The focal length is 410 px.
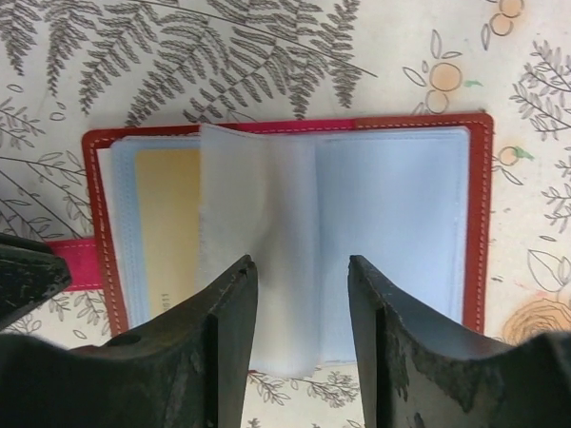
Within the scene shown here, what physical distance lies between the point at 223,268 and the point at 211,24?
0.09 m

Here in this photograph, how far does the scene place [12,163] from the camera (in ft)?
0.52

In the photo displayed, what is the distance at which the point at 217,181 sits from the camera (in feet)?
0.51

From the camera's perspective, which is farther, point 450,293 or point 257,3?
point 450,293

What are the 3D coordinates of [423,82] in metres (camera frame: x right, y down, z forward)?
(0.054, -0.052, 0.159)

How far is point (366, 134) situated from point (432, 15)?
5.1cm

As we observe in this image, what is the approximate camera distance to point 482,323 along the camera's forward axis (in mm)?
181

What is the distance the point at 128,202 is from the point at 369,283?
0.329ft

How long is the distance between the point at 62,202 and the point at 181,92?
63mm

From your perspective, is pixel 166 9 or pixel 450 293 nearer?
pixel 166 9

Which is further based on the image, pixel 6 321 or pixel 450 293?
pixel 450 293

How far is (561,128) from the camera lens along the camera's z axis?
0.17m

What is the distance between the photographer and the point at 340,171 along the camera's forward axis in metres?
0.16

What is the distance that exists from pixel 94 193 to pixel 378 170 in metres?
0.11

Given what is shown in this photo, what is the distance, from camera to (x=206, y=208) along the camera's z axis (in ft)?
0.52

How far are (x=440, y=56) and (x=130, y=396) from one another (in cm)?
15.6

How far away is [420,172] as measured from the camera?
0.537 ft

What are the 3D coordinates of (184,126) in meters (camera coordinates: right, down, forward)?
(-0.038, -0.033, 0.158)

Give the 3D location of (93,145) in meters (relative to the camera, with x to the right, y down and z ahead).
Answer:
(-0.072, -0.026, 0.158)

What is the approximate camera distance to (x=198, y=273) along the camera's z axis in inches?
6.49

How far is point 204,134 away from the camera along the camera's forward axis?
15.3 centimetres
